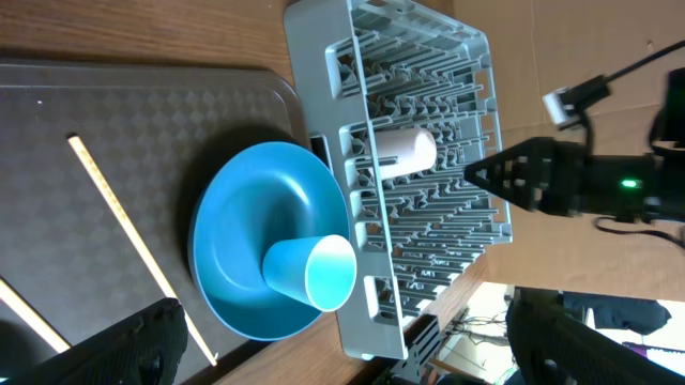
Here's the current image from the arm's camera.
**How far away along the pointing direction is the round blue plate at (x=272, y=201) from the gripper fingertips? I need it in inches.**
11.3

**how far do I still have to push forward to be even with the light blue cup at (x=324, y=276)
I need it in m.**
0.231

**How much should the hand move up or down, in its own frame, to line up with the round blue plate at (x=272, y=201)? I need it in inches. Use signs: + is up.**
-4.5

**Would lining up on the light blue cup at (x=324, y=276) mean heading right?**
no

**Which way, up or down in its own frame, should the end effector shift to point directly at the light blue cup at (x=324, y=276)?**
down

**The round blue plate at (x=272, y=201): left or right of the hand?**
left

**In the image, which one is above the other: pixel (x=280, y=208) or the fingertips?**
pixel (x=280, y=208)

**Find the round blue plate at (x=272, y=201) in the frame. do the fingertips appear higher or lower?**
lower

